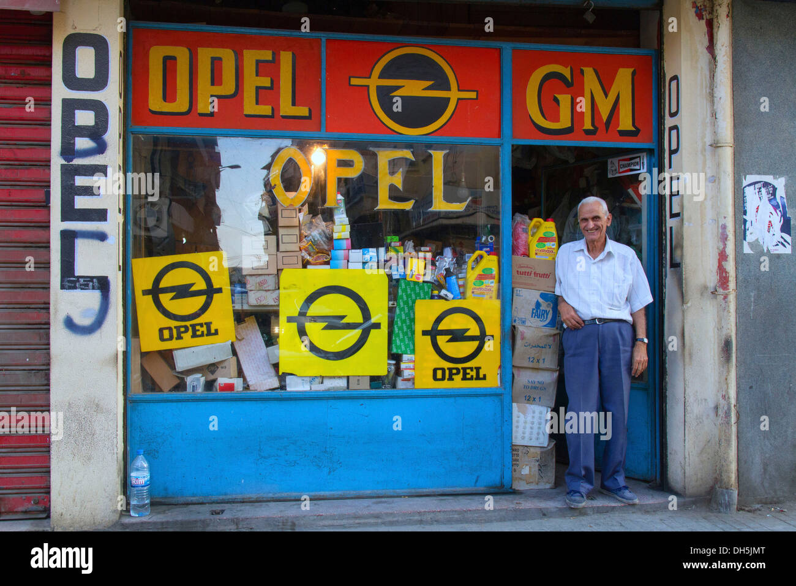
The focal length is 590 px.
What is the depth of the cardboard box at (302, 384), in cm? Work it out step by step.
Opposite edges: (285, 383), (322, 383)
Real size ~ 27.8 cm
Apparent size = 322 - 285 = 37 px
Distance = focal length * real size / apparent size = 590 * 27.8 / 37 = 443.3 cm
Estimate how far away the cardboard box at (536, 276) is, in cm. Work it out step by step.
Opposite edges: (512, 273), (555, 273)
Real size ~ 34.4 cm
Apparent size = 555 - 512 = 43 px
Distance = focal length * real size / apparent size = 590 * 34.4 / 43 = 472.0 cm
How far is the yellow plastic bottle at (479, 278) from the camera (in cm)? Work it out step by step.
Opposite edges: (484, 251), (481, 299)
Real size ~ 37.6 cm
Apparent size = sqrt((484 - 481)**2 + (299 - 251)**2) = 48 px
Distance = focal length * real size / apparent size = 590 * 37.6 / 48 = 462.2 cm
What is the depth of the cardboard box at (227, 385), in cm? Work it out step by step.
Opposite edges: (214, 384), (243, 384)
Real size ~ 20.9 cm
Apparent size = 243 - 214 = 29 px
Distance = focal length * real size / apparent size = 590 * 20.9 / 29 = 425.2 cm
